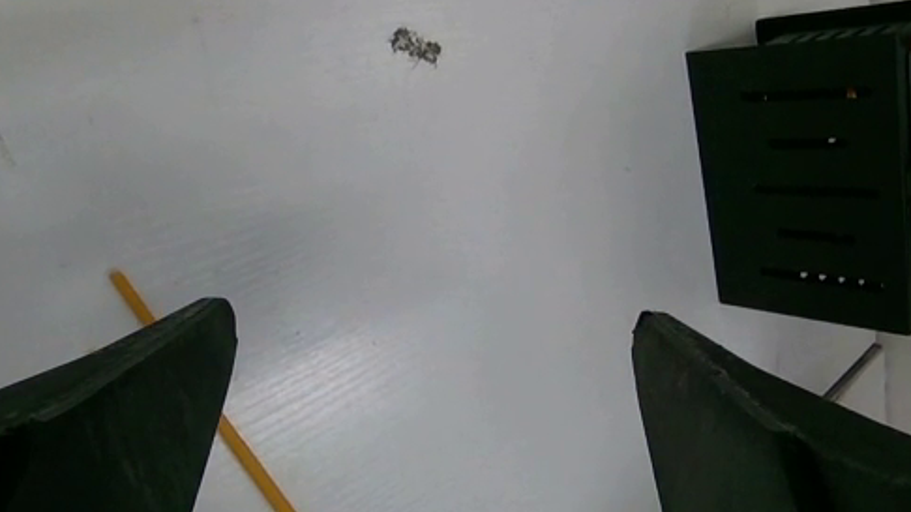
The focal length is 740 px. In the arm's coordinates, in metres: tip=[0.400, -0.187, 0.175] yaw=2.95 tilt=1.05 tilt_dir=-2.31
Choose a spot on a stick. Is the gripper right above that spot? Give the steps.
Stick: at (231, 437)
Going straight down, the gripper lands at: (149, 264)
Gap right in the picture ≈ 0.031 m
Gap up in the picture ≈ -0.071 m
Picture right, in the arm's axes = (cos(yaw), sin(yaw)) = (cos(2.95), sin(2.95)) = (-0.982, 0.190)
Picture up, in the arm's axes = (-sin(yaw), cos(yaw)) = (-0.190, -0.982)
Move = gap right × picture right + gap up × picture up = 0.031 × (-0.982, 0.190) + (-0.071) × (-0.190, -0.982) = (-0.017, 0.076) m
Target = tip + move = (0.400, -0.187) + (-0.017, 0.076) = (0.383, -0.111) m
Length of the move = √((-0.017)² + 0.076²) = 0.078 m
Lined up (within 0.02 m)? 0.078 ≥ 0.02, so no
